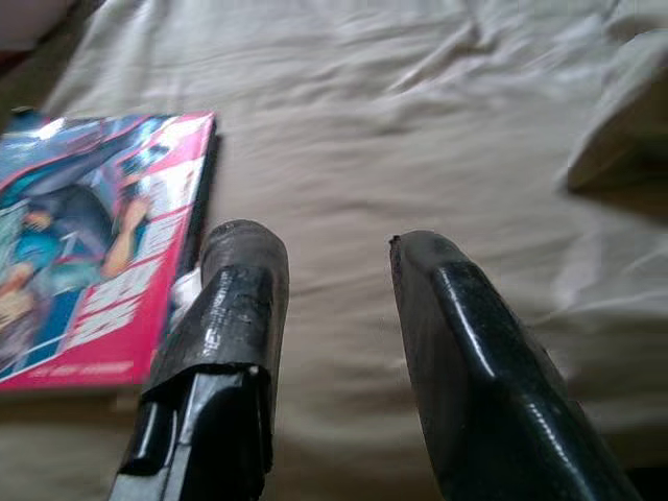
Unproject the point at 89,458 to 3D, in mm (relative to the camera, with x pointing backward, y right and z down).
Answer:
(-194, -114, 100)

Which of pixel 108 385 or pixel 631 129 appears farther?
pixel 631 129

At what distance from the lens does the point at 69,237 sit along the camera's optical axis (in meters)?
0.251

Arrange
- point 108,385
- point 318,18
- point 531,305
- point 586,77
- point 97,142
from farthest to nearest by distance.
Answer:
point 318,18 > point 586,77 > point 97,142 > point 531,305 > point 108,385

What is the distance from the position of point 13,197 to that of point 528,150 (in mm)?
351

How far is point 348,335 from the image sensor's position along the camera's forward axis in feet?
0.733

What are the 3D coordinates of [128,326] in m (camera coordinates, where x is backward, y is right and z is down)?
(-0.214, -0.105, 0.042)

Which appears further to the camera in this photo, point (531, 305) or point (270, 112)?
point (270, 112)

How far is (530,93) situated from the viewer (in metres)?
0.346

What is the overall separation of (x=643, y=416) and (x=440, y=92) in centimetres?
26.3

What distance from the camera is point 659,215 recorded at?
259 millimetres

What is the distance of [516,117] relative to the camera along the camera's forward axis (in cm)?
32.5

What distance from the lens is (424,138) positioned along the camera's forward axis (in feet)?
1.030

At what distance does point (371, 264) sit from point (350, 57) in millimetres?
227

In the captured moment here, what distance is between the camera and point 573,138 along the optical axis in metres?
0.307

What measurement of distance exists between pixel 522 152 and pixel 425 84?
0.107 m

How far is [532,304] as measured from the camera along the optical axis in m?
0.231

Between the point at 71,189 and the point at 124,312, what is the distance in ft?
0.364

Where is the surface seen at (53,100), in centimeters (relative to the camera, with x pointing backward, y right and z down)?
(-34.8, -23.2, -11.9)

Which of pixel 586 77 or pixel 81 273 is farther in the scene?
pixel 586 77

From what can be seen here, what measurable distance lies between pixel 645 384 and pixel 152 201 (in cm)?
30.3

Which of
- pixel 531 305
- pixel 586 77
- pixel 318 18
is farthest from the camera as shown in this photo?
pixel 318 18

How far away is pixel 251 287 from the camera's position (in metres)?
0.066
